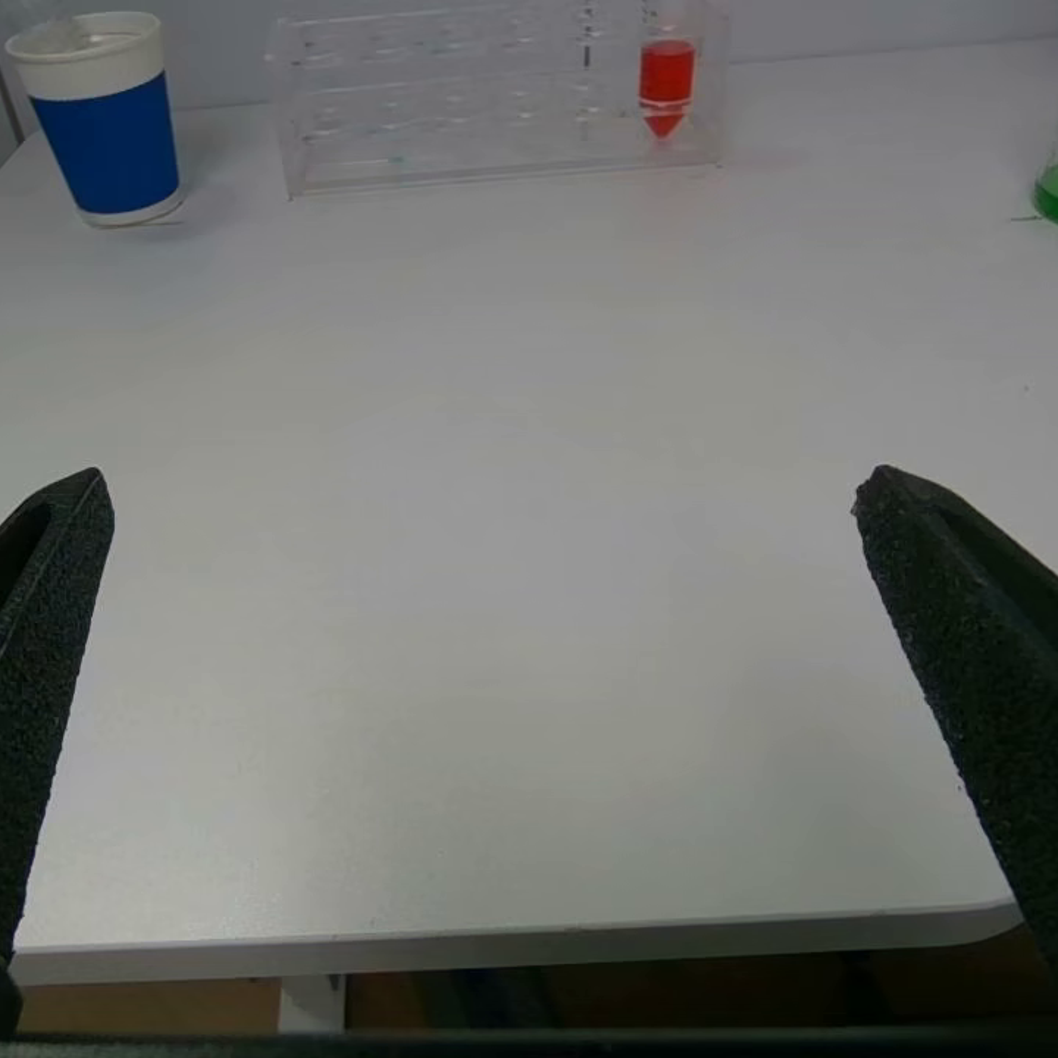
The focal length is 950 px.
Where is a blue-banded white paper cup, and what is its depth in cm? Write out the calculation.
Location: (93, 75)
Edge pixels: (42, 127), (169, 112)
Apparent size = sqrt((169 - 42)^2 + (127 - 112)^2) = 128 px
Physical size: about 6.6 cm
Depth = focal length * physical size / apparent size = 950 * 6.6 / 128 = 49.0 cm
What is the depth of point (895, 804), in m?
0.227
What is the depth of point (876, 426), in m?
0.338
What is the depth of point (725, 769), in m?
0.239
